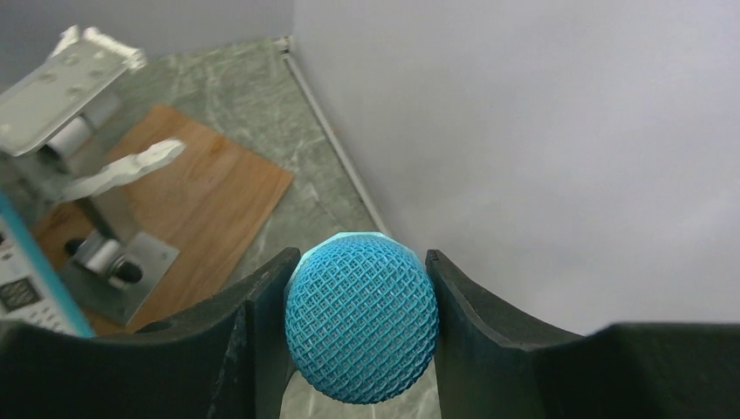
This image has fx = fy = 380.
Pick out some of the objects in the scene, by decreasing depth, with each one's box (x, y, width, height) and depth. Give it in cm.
- brown wooden board: [33, 105, 259, 229]; 50.4 cm
- metal clamp stand: [0, 39, 179, 286]; 24.0 cm

